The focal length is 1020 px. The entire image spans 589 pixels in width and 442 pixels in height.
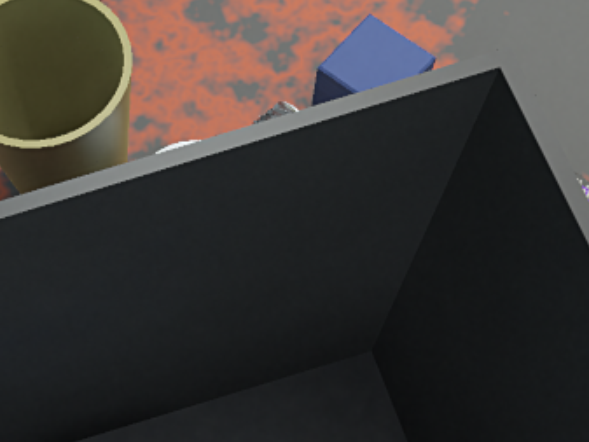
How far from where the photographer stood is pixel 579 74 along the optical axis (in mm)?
503

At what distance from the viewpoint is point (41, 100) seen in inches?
17.63

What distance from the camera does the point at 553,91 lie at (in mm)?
499

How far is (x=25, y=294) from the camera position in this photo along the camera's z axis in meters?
0.261

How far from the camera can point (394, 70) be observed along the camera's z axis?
1.498 ft

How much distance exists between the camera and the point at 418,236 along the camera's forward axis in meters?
0.327
